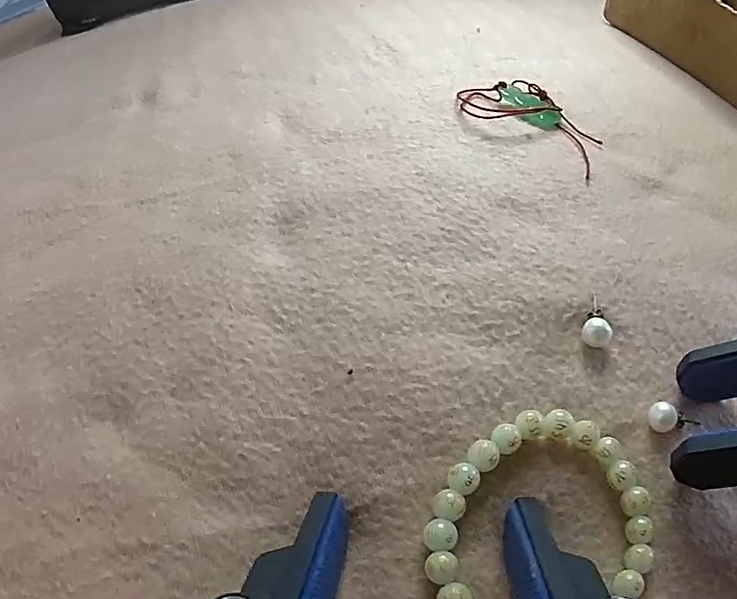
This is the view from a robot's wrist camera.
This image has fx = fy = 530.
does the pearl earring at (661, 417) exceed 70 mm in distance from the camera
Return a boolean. true
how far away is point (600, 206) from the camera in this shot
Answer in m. Roughly 0.183 m.
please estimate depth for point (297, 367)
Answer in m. Around 0.140 m.
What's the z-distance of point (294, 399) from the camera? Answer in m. I'd say 0.134 m.
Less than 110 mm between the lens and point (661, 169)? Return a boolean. false
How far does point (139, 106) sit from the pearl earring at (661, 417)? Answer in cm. Close to 26.3 cm.
